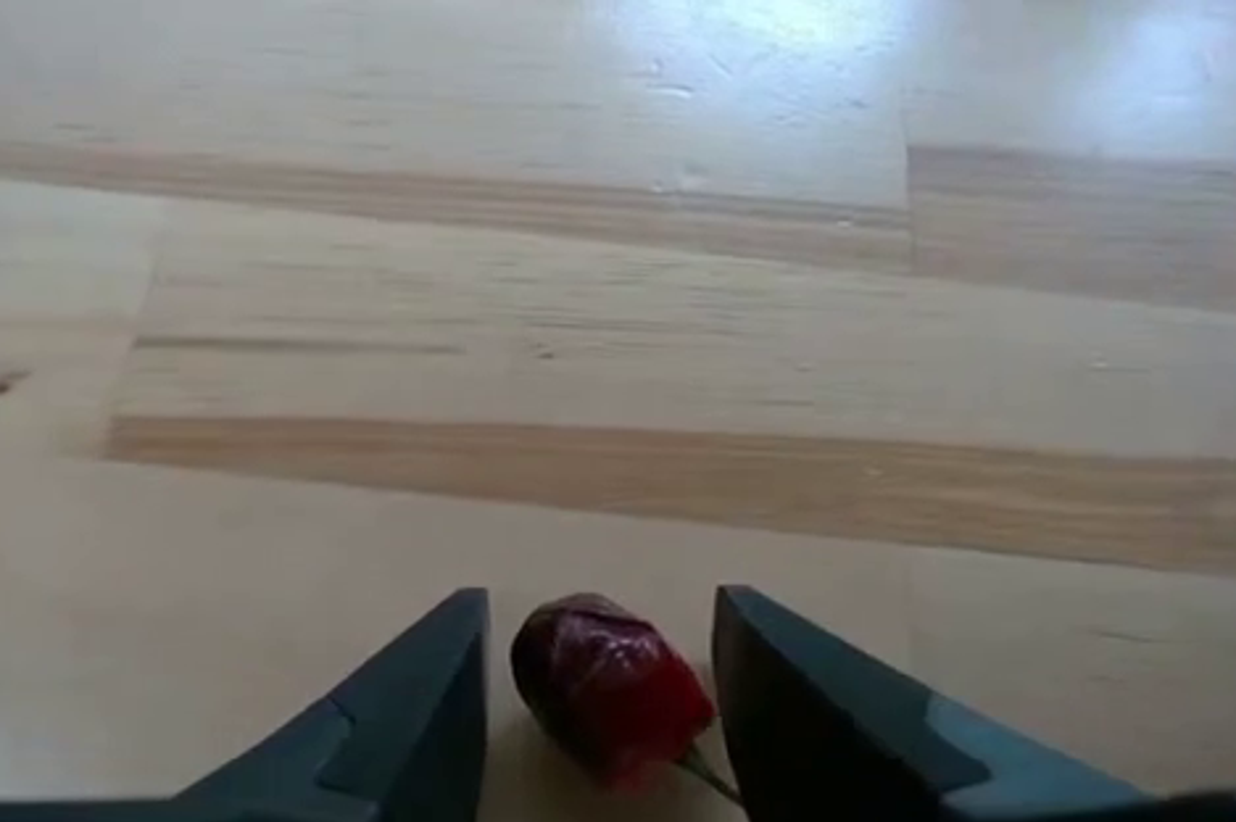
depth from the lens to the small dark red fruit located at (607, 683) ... 9.6 centimetres.
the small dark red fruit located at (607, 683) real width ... 1.7 centimetres.
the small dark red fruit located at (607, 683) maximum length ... 2.4 centimetres.
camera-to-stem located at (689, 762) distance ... 10.7 centimetres.
